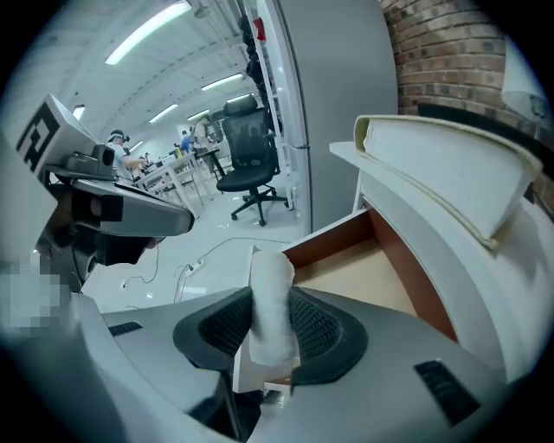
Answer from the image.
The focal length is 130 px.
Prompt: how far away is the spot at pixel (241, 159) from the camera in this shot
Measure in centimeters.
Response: 131.8 centimeters.

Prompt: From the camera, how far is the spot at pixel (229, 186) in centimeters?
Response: 103.4 centimeters.

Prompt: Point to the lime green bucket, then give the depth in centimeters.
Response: No lime green bucket in view, so I can't say.

